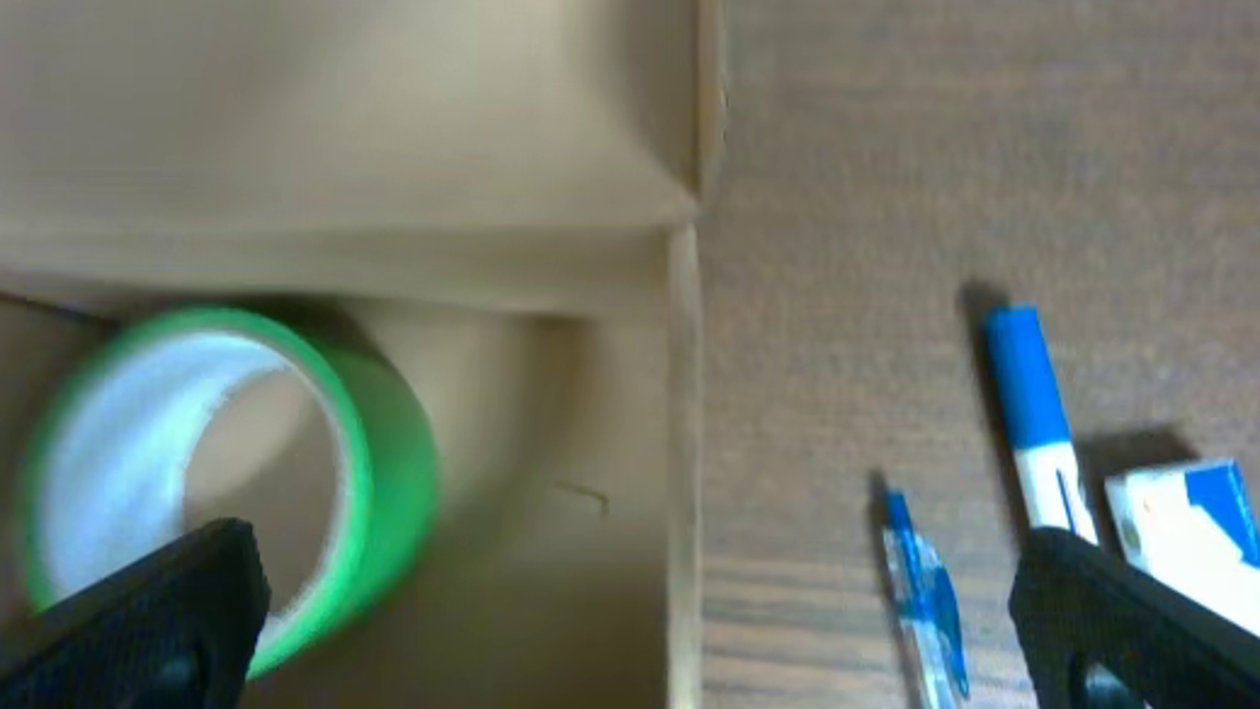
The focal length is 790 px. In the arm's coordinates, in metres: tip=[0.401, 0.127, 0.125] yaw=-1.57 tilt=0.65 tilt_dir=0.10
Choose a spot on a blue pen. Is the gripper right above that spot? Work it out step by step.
Blue pen: at (921, 579)
Where the gripper would land: (677, 494)
Gap right in the picture ≈ 0.066 m
Gap up in the picture ≈ -0.021 m
Picture right, in the arm's axes = (cos(yaw), sin(yaw)) = (cos(-1.57), sin(-1.57)) = (0.001, -1.000)
Picture up, in the arm's axes = (-sin(yaw), cos(yaw)) = (1.000, 0.001)
Move = gap right · picture right + gap up · picture up = 0.066 · (0.001, -1.000) + (-0.021) · (1.000, 0.001) = (-0.021, -0.066) m
Goal = tip + move = (0.401, 0.127) + (-0.021, -0.066) = (0.380, 0.061) m
Length of the move = √((-0.021)² + (-0.066)²) = 0.069 m
Lined up (within 0.02 m)? 0.069 ≥ 0.02, so no
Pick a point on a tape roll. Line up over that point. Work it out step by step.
Tape roll: at (132, 413)
Where the gripper would land: (677, 494)
Gap right in the picture ≈ -0.150 m
Gap up in the picture ≈ 0.020 m
Picture right, in the arm's axes = (cos(yaw), sin(yaw)) = (cos(-1.57), sin(-1.57)) = (0.001, -1.000)
Picture up, in the arm's axes = (-sin(yaw), cos(yaw)) = (1.000, 0.001)
Move = gap right · picture right + gap up · picture up = -0.150 · (0.001, -1.000) + 0.020 · (1.000, 0.001) = (0.020, 0.150) m
Goal = tip + move = (0.401, 0.127) + (0.020, 0.150) = (0.421, 0.277) m
Length of the move = √(0.020² + 0.150²) = 0.151 m
Lined up to begin with (within 0.02 m)? 0.151 ≥ 0.02, so no
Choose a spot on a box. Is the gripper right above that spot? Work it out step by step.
Box: at (299, 66)
Where the gripper would land: (677, 494)
Gap right in the picture ≈ -0.073 m
Gap up in the picture ≈ 0.086 m
Picture right, in the arm's axes = (cos(yaw), sin(yaw)) = (cos(-1.57), sin(-1.57)) = (0.001, -1.000)
Picture up, in the arm's axes = (-sin(yaw), cos(yaw)) = (1.000, 0.001)
Move = gap right · picture right + gap up · picture up = -0.073 · (0.001, -1.000) + 0.086 · (1.000, 0.001) = (0.086, 0.073) m
Goal = tip + move = (0.401, 0.127) + (0.086, 0.073) = (0.487, 0.200) m
Length of the move = √(0.086² + 0.073²) = 0.113 m
Lined up (within 0.02 m)? 0.113 ≥ 0.02, so no
